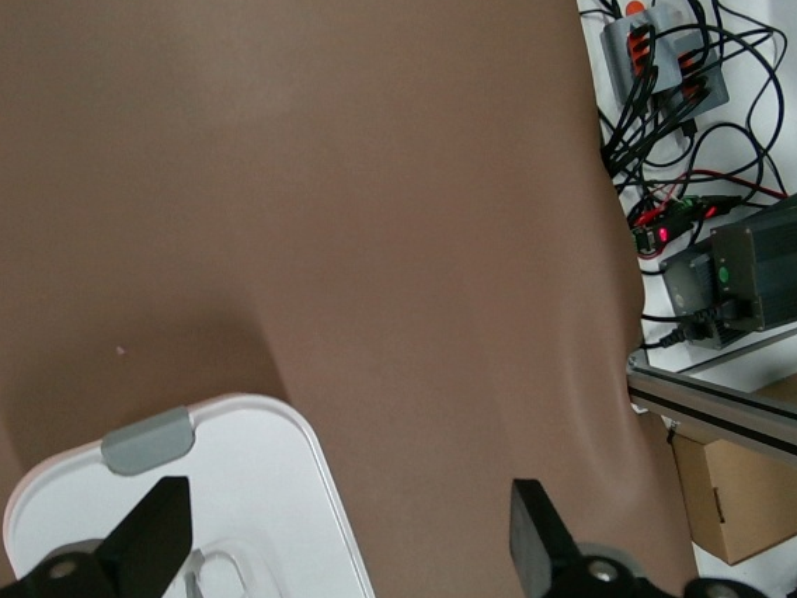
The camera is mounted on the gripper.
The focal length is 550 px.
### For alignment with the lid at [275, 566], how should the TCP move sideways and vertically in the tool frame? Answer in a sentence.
Shift it 7.8 cm left and 17.4 cm down.

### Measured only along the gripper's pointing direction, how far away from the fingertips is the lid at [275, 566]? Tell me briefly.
Roughly 25.8 cm.

